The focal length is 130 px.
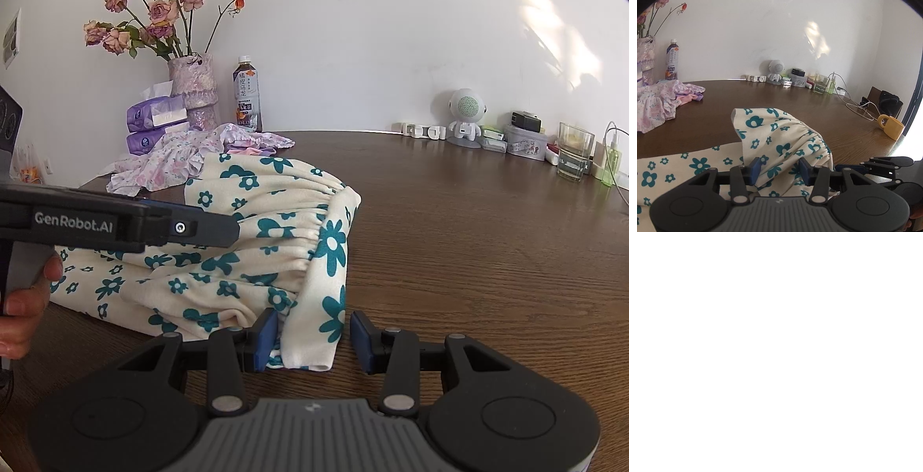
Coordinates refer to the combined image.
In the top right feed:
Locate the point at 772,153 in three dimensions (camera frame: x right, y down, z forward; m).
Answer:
(-0.009, 0.030, 0.161)

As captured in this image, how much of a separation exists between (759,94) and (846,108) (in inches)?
16.39

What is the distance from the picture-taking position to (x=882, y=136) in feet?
1.363

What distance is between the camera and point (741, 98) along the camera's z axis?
0.415m

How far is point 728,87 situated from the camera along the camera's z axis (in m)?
0.494

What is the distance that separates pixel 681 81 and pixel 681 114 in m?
0.358

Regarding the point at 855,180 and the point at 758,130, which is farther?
the point at 758,130

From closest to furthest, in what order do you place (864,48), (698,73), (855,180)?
1. (855,180)
2. (698,73)
3. (864,48)

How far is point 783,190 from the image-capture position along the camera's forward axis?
0.453 feet

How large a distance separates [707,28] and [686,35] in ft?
0.332

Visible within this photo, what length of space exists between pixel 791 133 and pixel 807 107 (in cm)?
30.1

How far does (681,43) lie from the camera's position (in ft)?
1.207

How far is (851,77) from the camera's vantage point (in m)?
1.048

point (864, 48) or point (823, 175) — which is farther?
point (864, 48)

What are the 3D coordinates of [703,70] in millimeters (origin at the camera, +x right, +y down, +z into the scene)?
(-362, -277, 507)

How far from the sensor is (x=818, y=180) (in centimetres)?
8.0

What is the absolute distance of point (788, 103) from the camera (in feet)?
1.480
